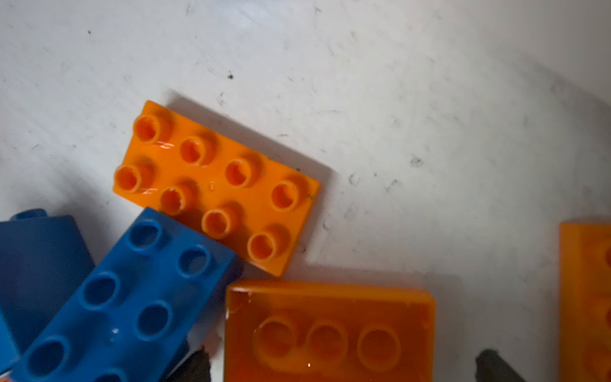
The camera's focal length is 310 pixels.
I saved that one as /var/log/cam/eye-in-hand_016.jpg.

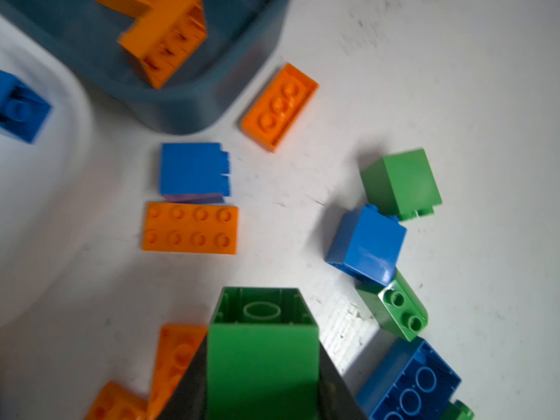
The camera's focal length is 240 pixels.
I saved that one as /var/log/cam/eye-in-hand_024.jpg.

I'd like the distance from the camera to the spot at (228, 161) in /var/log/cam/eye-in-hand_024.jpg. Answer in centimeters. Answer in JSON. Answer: {"value_cm": 15.7}
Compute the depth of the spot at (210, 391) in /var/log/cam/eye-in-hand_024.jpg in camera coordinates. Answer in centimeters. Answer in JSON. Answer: {"value_cm": 6.4}
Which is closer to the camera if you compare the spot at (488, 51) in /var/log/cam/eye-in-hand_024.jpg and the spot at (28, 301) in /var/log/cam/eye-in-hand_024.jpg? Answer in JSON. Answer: {"value": "spot at (28, 301) in /var/log/cam/eye-in-hand_024.jpg"}
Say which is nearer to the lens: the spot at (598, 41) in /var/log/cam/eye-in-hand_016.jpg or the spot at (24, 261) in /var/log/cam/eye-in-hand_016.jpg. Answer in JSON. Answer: {"value": "spot at (598, 41) in /var/log/cam/eye-in-hand_016.jpg"}
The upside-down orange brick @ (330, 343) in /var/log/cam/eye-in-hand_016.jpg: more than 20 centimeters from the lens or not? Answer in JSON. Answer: {"value": false}
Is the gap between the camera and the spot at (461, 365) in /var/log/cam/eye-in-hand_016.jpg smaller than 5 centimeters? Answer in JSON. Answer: {"value": false}
